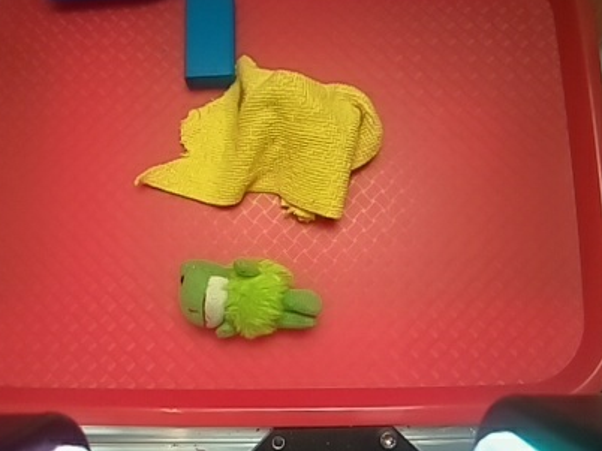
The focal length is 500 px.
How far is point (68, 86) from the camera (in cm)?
31.9
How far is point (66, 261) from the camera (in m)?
0.307
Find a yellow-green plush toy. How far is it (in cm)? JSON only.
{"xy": [246, 298], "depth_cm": 28.2}
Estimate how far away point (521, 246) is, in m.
0.298
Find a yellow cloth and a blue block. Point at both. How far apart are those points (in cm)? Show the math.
Yellow cloth: pixel (277, 141), depth ≈ 28.9 cm
Blue block: pixel (210, 35), depth ≈ 30.6 cm
Gap in the image plane ≈ 8.3 cm
Depth gap = 30.6 - 28.9 = 1.7 cm
Distance = √(gap in the image plane² + depth gap²) = √(8.3² + 1.7²) = 8.5 cm
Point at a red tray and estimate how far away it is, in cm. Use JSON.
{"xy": [484, 170], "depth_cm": 30.3}
